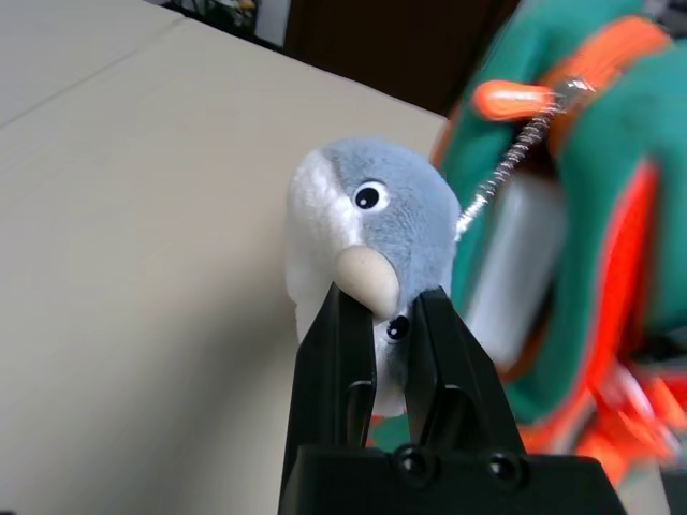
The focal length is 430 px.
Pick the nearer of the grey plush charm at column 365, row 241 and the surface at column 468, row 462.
the surface at column 468, row 462

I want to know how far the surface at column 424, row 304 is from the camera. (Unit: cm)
10.9 cm

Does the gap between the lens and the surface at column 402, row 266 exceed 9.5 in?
no

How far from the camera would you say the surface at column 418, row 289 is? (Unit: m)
0.114 m

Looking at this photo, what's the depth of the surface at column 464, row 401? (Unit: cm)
8.4 cm

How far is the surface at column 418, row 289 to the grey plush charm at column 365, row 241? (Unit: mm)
19 mm

